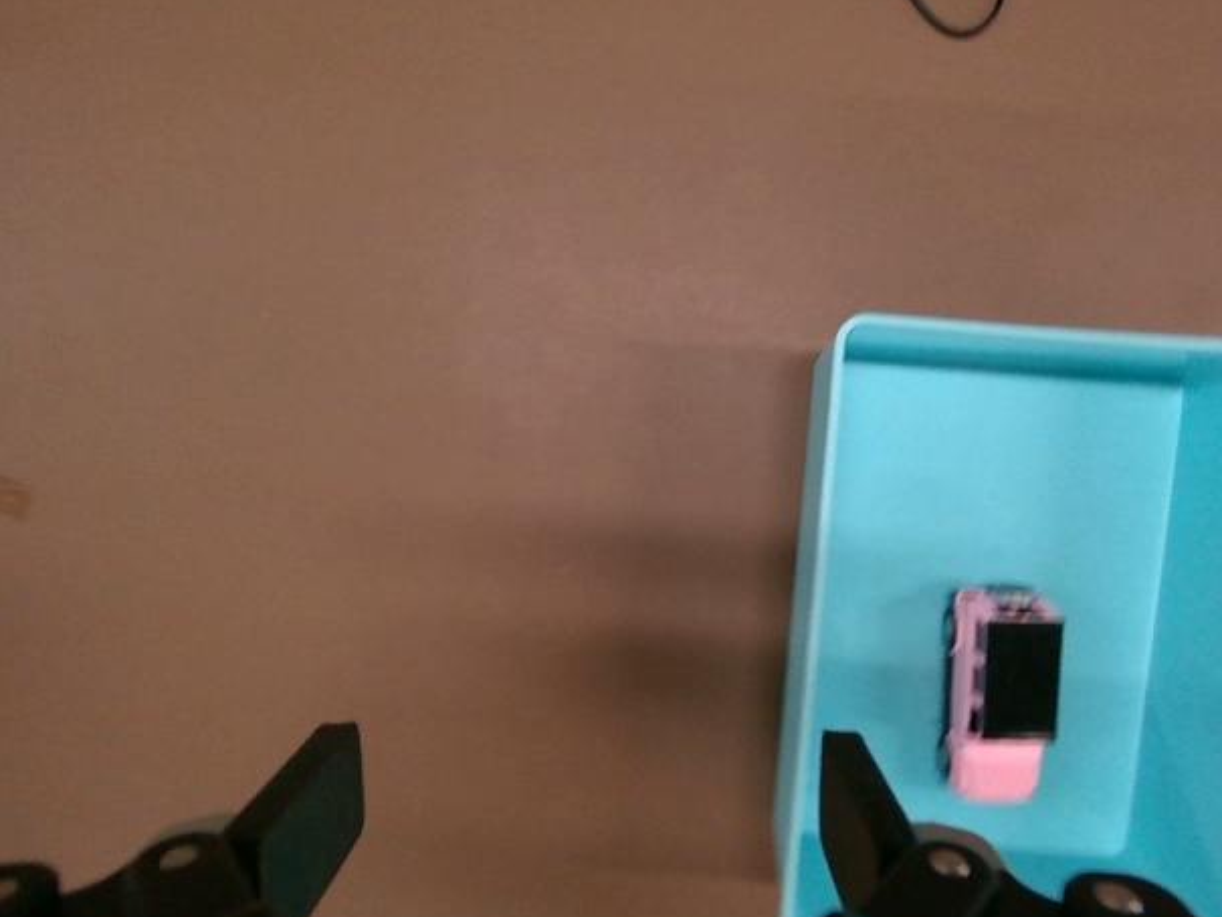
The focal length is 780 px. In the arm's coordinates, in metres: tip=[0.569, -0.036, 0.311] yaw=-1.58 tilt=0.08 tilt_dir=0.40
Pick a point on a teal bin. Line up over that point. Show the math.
Teal bin: pixel (1099, 467)
Where the gripper would land: (642, 540)
Offset right in the image: about 0.275 m
Offset up in the image: about 0.043 m
Image right, in the arm's axes = (cos(yaw), sin(yaw)) = (cos(-1.58), sin(-1.58)) = (-0.009, -1.000)
Image up, in the arm's axes = (-sin(yaw), cos(yaw)) = (1.000, -0.009)
Move = offset right * image right + offset up * image up = 0.275 * (-0.009, -1.000) + 0.043 * (1.000, -0.009) = (0.041, -0.275) m
Target = tip + move = (0.569, -0.036) + (0.041, -0.275) = (0.610, -0.311) m
Length of the move = sqrt(0.041^2 + (-0.275)^2) = 0.278 m
Lined up to begin with (within 0.02 m)? 0.278 >= 0.02, so no
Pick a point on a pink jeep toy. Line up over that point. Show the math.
Pink jeep toy: pixel (1004, 629)
Where the gripper would land: (642, 540)
Offset right in the image: about 0.198 m
Offset up in the image: about -0.042 m
Image right, in the arm's axes = (cos(yaw), sin(yaw)) = (cos(-1.58), sin(-1.58)) = (-0.009, -1.000)
Image up, in the arm's axes = (-sin(yaw), cos(yaw)) = (1.000, -0.009)
Move = offset right * image right + offset up * image up = 0.198 * (-0.009, -1.000) + (-0.042) * (1.000, -0.009) = (-0.044, -0.198) m
Target = tip + move = (0.569, -0.036) + (-0.044, -0.198) = (0.525, -0.234) m
Length of the move = sqrt((-0.044)^2 + (-0.198)^2) = 0.203 m
Lined up to begin with (within 0.02 m)? 0.203 >= 0.02, so no
